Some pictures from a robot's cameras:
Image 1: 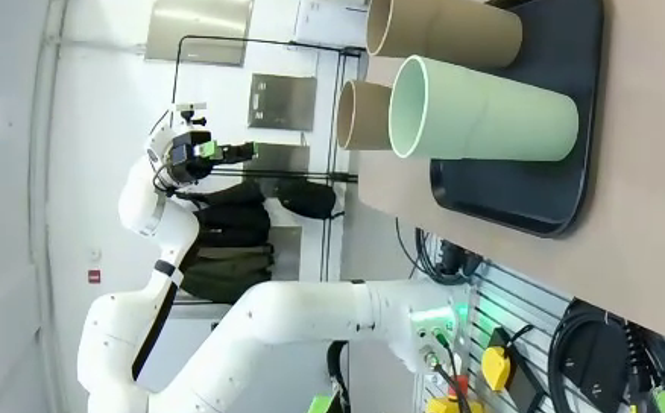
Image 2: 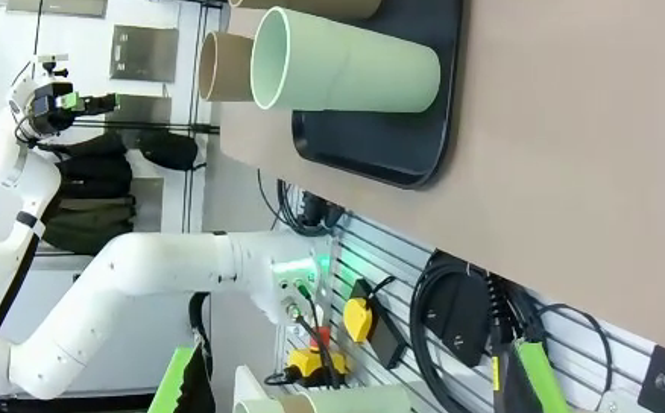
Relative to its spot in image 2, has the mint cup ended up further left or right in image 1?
Right.
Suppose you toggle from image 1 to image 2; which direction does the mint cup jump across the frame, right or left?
Left.
